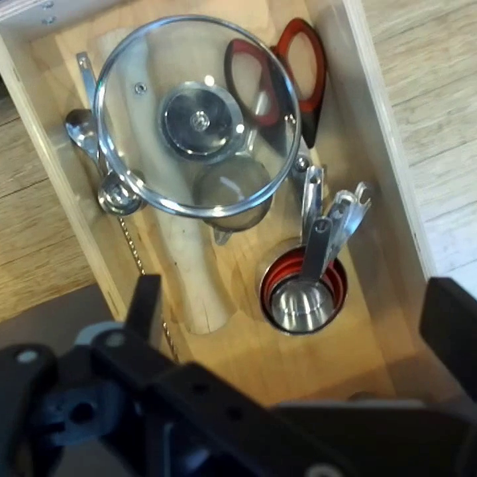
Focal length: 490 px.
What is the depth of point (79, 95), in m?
0.44
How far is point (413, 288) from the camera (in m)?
0.44
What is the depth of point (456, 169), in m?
1.04
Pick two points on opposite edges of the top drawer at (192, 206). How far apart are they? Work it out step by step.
Real size ≈ 26.6 cm
Opposite edges: (77, 236), (402, 154)
Size in pixels = √((402 − 77)² + (236 − 154)²) = 335 px
